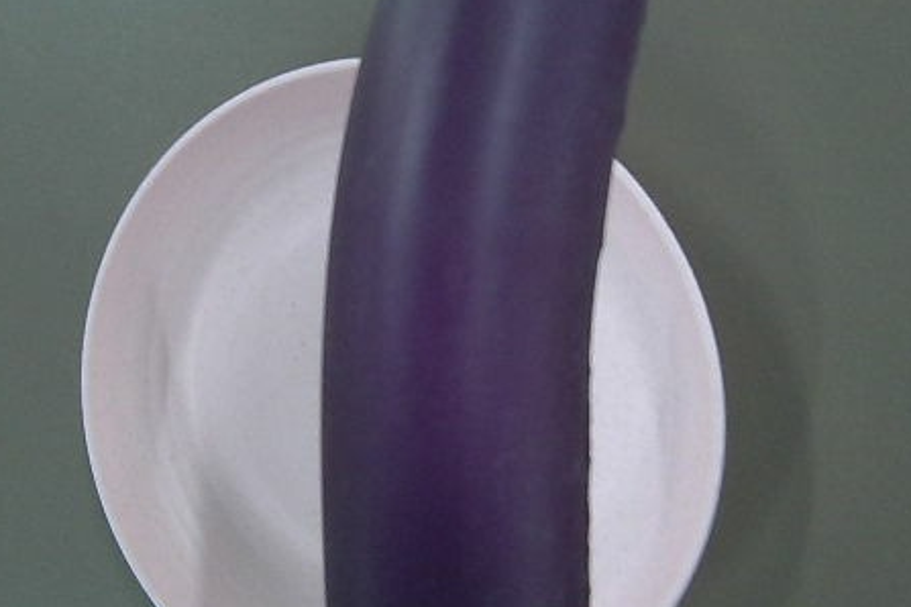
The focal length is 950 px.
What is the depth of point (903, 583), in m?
0.26
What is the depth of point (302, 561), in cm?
31.7
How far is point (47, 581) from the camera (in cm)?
35.8
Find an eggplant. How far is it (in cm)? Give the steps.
Location: (488, 108)
Opposite edges: (328, 287), (590, 309)
Apparent span = √((590 − 328)² + (309 − 287)²) = 263 px
Actual span ≈ 3.5 cm
Depth = focal length × actual span / apparent span = 950 × 3.5 / 263 = 12.6 cm
